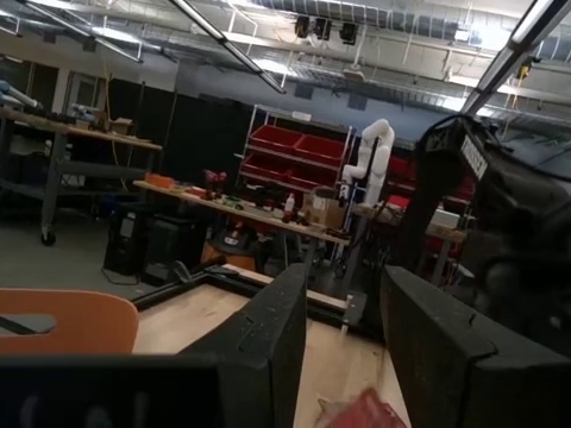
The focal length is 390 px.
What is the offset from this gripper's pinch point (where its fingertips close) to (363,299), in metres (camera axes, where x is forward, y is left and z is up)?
(0.721, -0.153, -0.166)

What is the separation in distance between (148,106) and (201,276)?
451.1 centimetres

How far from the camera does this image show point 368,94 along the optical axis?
15.608 feet

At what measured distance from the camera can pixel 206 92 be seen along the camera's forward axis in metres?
5.05

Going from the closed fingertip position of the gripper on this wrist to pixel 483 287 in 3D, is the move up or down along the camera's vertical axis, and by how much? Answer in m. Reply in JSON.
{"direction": "down", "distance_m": 0.040}

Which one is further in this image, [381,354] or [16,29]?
[16,29]

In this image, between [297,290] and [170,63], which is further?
[170,63]

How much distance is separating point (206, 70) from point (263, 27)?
1.09 m

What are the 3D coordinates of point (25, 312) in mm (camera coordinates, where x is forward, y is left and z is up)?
(362, 234, -89)

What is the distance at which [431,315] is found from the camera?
7.0 centimetres

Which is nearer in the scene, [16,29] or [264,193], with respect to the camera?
[264,193]

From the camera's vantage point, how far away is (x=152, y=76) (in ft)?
16.73

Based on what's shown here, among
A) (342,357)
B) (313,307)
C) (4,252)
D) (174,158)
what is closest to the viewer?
(342,357)

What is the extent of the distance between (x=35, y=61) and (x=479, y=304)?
5951mm

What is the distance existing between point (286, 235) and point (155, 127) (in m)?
2.52

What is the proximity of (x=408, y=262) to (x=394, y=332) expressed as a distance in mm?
628

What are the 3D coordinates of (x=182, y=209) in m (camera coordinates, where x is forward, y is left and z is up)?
(3.327, 0.862, 0.034)

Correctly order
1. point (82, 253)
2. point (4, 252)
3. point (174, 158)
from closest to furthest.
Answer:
point (4, 252) → point (82, 253) → point (174, 158)

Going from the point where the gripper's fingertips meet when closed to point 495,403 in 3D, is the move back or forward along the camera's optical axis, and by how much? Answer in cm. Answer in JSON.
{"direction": "back", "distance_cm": 5.9}

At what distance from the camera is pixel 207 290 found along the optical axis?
2.584 ft

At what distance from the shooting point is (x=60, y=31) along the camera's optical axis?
16.326 ft

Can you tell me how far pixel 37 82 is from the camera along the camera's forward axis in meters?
4.88

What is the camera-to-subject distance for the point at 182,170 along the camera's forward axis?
181.04 inches

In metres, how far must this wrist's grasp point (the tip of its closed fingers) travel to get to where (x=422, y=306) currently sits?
0.04

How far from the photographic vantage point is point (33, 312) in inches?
14.33

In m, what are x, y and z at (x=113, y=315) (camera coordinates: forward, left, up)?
(0.377, 0.163, -0.097)

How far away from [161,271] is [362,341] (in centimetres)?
255.4
